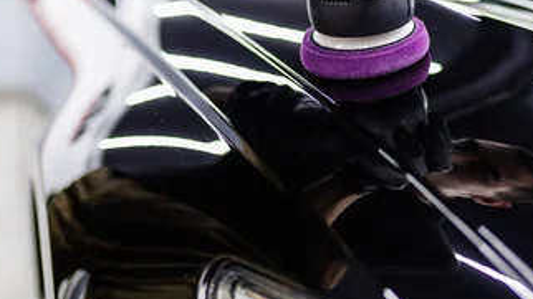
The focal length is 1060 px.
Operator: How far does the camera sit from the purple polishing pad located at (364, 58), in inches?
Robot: The purple polishing pad located at (364, 58) sits about 27.3 inches away.
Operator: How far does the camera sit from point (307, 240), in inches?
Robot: Point (307, 240) sits about 23.0 inches away.
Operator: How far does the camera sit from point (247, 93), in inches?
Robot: Point (247, 93) sits about 27.7 inches away.
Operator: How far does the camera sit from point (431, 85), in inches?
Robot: Point (431, 85) sits about 27.1 inches away.
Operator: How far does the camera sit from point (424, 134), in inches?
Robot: Point (424, 134) sits about 25.1 inches away.
